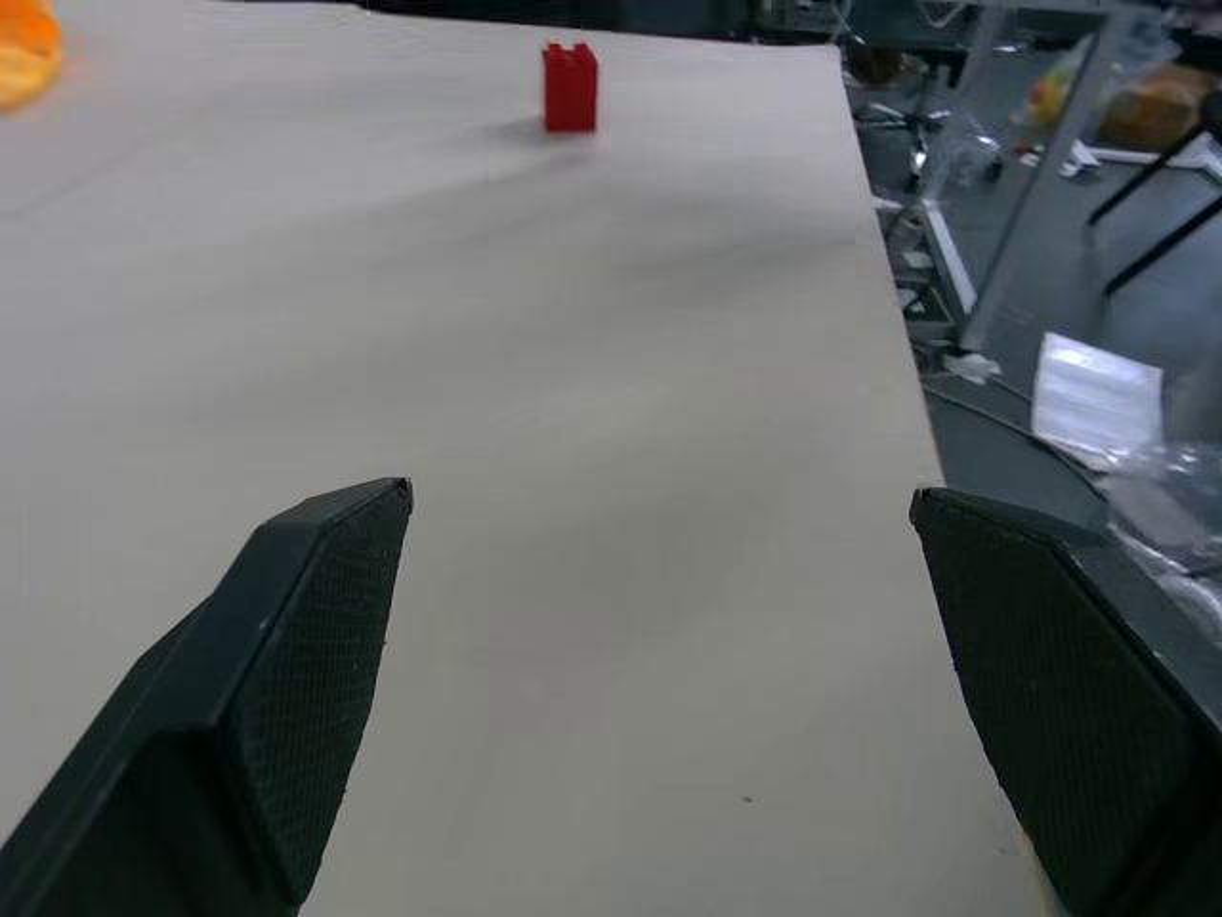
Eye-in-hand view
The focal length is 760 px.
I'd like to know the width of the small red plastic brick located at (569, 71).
about 32 mm
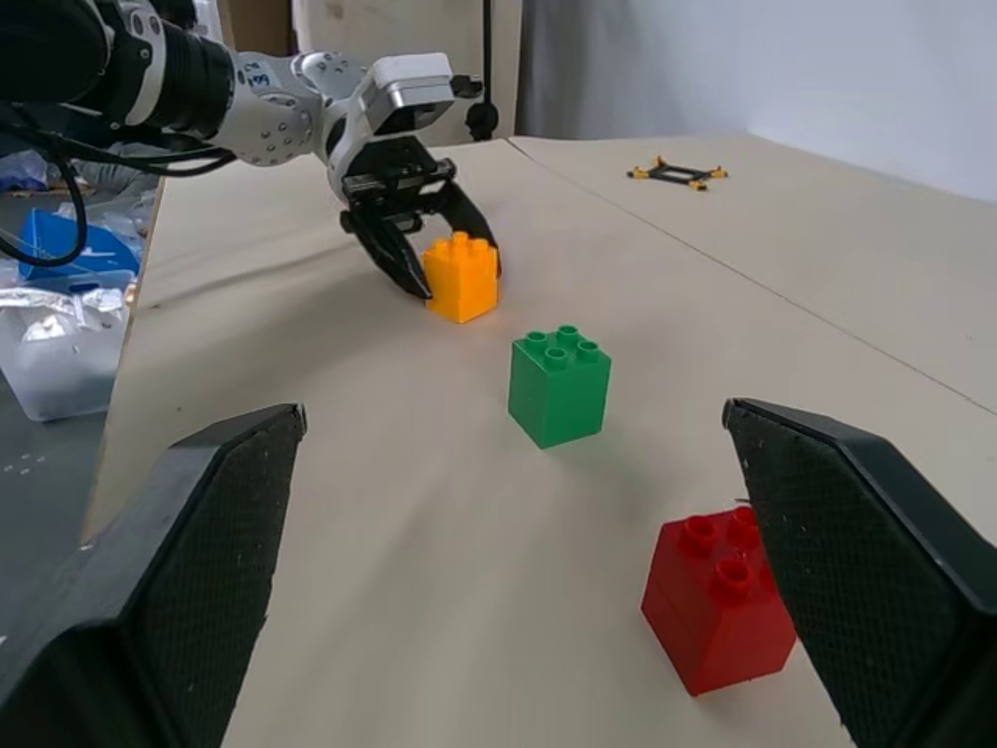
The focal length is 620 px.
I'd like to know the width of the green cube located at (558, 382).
about 42 mm
